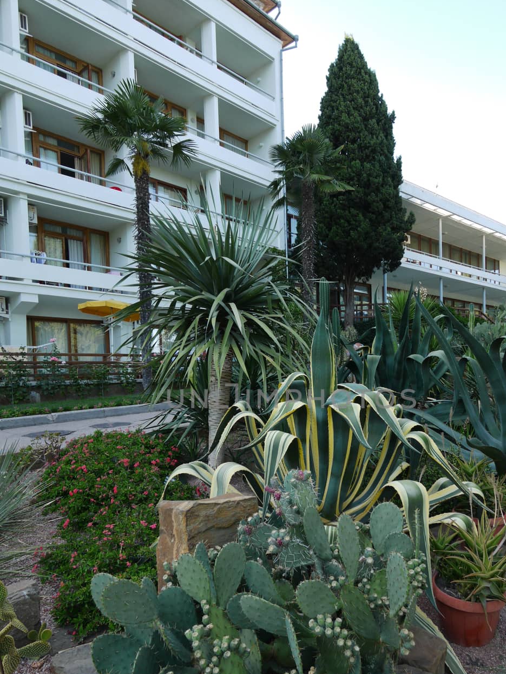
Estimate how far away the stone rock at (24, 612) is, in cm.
204.9
